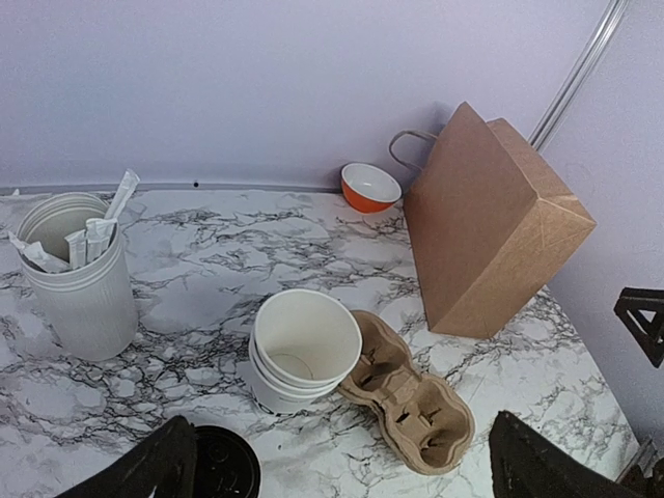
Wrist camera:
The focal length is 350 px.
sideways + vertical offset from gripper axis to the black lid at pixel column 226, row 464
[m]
About 0.107 m to the left and 0.209 m down.
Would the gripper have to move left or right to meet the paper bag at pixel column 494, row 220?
The paper bag at pixel column 494, row 220? right.
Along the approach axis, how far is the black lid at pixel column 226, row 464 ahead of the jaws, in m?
The black lid at pixel column 226, row 464: 0.110 m.
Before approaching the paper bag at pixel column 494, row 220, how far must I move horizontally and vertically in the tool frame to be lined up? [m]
The in-plane displacement from the gripper axis to the paper bag at pixel column 494, row 220 amounts to 0.192 m to the right and 0.042 m down.
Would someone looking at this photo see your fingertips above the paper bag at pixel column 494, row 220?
No.
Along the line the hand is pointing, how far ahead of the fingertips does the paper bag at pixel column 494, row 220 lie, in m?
That'd be 0.326 m.
